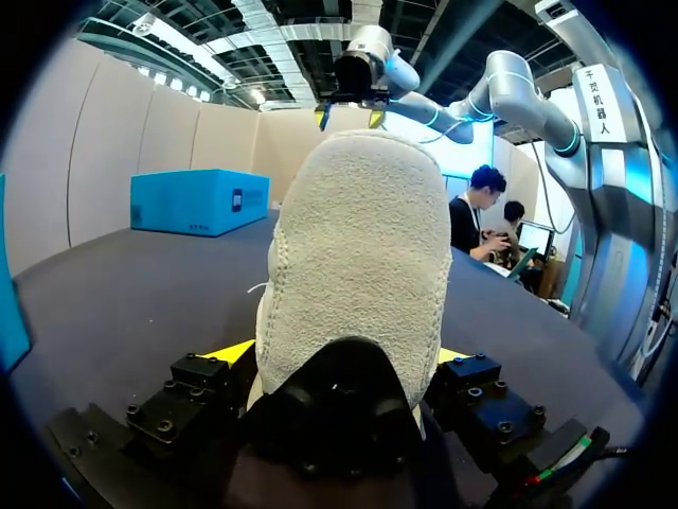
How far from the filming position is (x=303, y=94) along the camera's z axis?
423.5cm

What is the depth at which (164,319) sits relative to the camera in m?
0.142

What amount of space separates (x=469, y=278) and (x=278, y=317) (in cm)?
39.8

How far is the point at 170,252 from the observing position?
29.2cm

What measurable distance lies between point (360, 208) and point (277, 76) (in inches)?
230.78

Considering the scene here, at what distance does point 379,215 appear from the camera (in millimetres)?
60

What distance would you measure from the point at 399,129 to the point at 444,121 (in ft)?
4.794

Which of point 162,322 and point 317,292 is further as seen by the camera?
point 162,322

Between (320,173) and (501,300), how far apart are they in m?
0.346

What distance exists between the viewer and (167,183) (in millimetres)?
372

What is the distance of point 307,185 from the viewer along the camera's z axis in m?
0.063

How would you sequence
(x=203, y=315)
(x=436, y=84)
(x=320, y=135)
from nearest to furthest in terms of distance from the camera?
1. (x=203, y=315)
2. (x=320, y=135)
3. (x=436, y=84)

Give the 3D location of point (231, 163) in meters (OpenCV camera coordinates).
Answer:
(-1.281, -1.167, 2.335)

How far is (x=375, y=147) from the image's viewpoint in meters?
0.061

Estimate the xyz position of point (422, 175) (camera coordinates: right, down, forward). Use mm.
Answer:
(26, -25, 60)

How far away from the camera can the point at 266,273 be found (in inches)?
10.96

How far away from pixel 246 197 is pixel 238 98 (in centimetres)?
582.2

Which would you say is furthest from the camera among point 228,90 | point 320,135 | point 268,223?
point 228,90

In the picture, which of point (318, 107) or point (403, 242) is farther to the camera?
point (318, 107)

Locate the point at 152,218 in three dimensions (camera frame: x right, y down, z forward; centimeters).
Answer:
(-44.4, -9.8, 39.7)

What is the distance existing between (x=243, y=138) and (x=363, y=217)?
2954 millimetres

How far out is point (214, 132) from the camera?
2.022m

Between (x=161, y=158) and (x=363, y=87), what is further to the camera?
(x=161, y=158)
